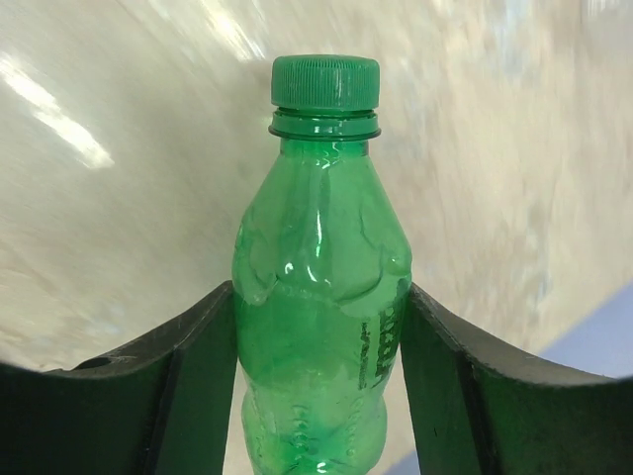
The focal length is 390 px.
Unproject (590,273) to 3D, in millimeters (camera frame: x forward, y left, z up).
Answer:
(270, -187, -21)

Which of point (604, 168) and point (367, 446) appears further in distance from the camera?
point (604, 168)

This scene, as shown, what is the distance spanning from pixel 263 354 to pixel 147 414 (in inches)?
2.05

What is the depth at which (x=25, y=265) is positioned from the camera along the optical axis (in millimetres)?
149

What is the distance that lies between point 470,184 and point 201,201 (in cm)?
13.6

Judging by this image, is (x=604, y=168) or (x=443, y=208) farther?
(x=604, y=168)

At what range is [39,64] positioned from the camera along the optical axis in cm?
12.7

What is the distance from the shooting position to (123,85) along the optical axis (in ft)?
0.449

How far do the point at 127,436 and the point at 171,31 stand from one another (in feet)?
0.429

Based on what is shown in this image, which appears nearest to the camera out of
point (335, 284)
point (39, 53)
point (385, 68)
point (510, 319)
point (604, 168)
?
point (335, 284)

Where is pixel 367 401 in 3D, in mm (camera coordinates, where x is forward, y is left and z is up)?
(125, -14, -51)

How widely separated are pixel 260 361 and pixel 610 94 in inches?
9.18

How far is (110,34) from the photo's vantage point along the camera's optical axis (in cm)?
13.0

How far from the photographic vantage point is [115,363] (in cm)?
7.2

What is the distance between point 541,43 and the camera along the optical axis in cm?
18.5

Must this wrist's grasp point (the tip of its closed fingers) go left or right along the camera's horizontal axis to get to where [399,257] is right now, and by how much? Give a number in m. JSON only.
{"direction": "right", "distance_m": 0.024}

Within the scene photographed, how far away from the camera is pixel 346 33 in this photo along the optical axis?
155 millimetres

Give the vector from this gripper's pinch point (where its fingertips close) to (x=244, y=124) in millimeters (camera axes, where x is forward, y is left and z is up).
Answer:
(6, 30, 66)

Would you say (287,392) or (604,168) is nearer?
(287,392)

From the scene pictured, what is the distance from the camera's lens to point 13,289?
0.151 metres

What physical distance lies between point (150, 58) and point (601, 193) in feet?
0.852

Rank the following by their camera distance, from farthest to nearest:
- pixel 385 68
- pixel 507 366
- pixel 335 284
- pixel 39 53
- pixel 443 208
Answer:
pixel 443 208, pixel 385 68, pixel 39 53, pixel 335 284, pixel 507 366

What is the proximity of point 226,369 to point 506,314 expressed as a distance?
0.674ft

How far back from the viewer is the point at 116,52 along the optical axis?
0.435ft

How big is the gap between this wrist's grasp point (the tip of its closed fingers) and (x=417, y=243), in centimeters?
8.0

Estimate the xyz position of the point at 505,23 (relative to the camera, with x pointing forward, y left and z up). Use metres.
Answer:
(0.175, -0.083, 0.100)

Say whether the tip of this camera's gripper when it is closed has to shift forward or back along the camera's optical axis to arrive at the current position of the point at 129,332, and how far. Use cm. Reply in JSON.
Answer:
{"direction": "forward", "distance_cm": 2.5}
